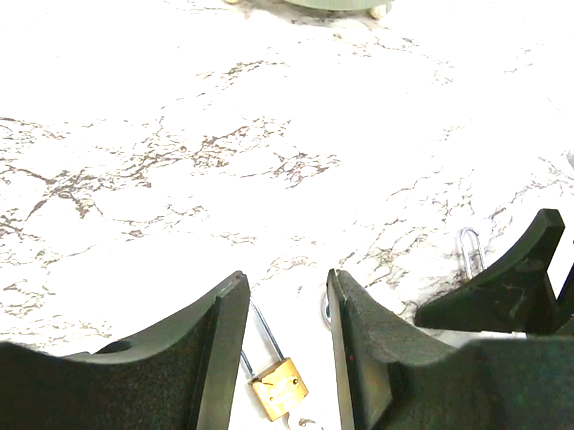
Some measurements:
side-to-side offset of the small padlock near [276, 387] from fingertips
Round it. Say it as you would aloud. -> Left by one centimetre
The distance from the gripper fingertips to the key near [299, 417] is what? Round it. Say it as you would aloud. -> Thirteen centimetres
